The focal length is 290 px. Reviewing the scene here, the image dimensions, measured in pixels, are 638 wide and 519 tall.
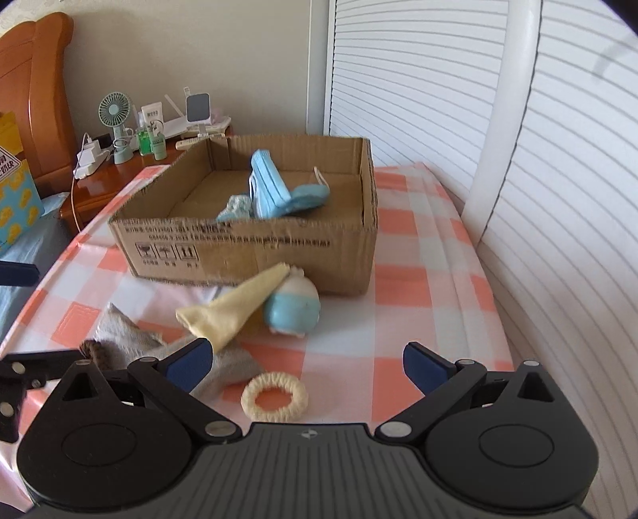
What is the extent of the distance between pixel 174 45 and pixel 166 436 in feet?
3.370

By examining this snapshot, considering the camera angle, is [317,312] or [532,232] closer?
[317,312]

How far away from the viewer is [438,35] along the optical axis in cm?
34.8

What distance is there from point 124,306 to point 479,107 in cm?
52.4

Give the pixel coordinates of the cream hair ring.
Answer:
(274, 396)

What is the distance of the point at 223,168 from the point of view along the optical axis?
17.57 inches

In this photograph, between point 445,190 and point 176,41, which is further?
point 176,41

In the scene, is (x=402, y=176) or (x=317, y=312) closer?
(x=317, y=312)

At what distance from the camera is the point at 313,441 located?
0.054 metres

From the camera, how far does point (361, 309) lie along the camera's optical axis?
269 mm

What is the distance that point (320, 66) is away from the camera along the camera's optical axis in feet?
2.651

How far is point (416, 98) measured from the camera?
473mm

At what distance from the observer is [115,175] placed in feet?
2.021

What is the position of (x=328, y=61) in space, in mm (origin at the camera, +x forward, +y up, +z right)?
(781, 695, 49)

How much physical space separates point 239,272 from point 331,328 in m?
0.098

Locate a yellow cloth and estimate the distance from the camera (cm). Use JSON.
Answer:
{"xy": [235, 313], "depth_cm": 21.6}

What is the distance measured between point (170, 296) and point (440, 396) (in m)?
0.273

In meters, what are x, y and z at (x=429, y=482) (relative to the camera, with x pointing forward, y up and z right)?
(0.042, -0.036, 0.021)

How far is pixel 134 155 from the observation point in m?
0.703
